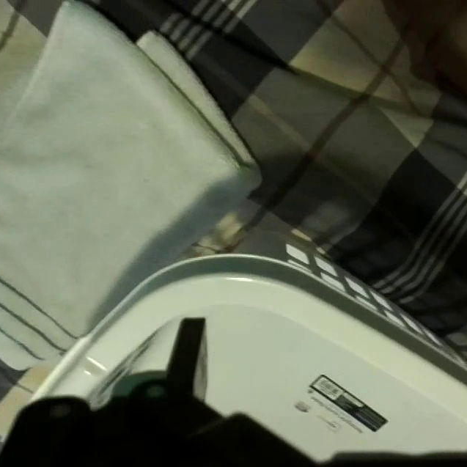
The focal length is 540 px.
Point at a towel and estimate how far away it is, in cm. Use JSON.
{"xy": [82, 169], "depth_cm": 52.0}
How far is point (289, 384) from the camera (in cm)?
62.9
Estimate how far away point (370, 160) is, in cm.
53.6
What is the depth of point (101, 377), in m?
0.348
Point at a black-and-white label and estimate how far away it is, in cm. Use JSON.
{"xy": [350, 404], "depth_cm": 63.1}
